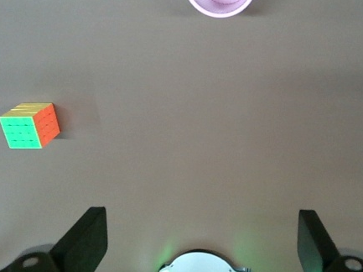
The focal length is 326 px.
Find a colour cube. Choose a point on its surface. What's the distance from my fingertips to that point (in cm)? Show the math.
Where the fingertips would meet: pixel (202, 229), depth ≈ 16.4 cm
Colour cube: pixel (29, 124), depth ≈ 52.9 cm
Forward = object depth - fingertip depth = 52.9 - 16.4 = 36.5 cm
Right of the fingertips ≈ -30.6 cm
Down from the fingertips ≈ -3.2 cm
Distance = √(forward² + right² + down²) = √(36.5² + (-30.6)² + (-3.2)²) = 47.7 cm
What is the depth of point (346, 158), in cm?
56.7
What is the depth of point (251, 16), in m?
0.49
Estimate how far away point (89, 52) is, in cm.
53.2
